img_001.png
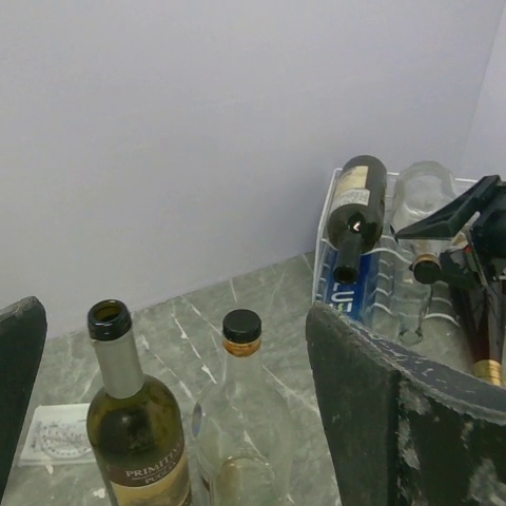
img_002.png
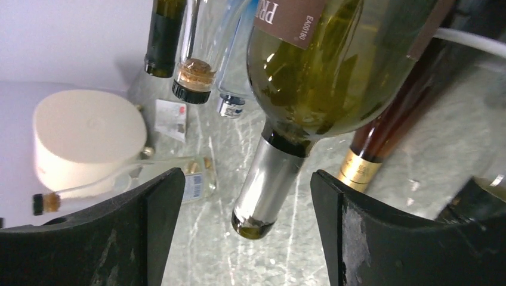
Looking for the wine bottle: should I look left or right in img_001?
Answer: left
